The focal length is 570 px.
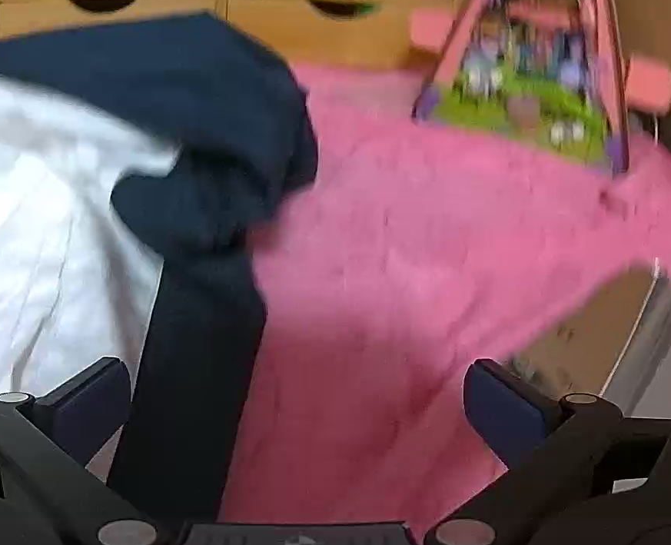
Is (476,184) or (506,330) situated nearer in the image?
(506,330)

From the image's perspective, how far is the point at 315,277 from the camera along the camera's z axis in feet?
0.90

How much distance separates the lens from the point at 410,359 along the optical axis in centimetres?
23.5

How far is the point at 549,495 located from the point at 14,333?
0.647 feet

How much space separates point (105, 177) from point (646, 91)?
37.5cm

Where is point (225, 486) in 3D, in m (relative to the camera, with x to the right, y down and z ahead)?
(-0.035, 0.070, 0.177)

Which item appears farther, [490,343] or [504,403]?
[490,343]

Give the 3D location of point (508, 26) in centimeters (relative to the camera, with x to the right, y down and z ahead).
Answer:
(13.3, -18.3, 39.5)

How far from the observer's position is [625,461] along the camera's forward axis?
0.258 ft

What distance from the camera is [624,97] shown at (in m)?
0.37

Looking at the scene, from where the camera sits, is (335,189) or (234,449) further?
(335,189)

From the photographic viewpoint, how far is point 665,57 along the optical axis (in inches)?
16.42

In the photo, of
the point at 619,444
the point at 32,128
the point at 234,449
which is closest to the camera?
the point at 619,444

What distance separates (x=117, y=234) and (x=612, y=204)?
1.001 ft

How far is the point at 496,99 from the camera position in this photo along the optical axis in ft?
1.38

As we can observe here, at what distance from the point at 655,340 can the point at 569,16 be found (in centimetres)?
24.5

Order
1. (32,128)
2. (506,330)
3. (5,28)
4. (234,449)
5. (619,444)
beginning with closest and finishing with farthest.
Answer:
(619,444)
(234,449)
(32,128)
(506,330)
(5,28)

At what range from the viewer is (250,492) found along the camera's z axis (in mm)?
177

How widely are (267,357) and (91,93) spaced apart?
13.3 cm

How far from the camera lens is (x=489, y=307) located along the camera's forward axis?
26.6 centimetres

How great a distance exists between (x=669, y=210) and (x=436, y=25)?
237 mm

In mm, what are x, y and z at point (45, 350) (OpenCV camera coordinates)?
(-106, 30, 192)

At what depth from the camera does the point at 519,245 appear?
1.022 ft
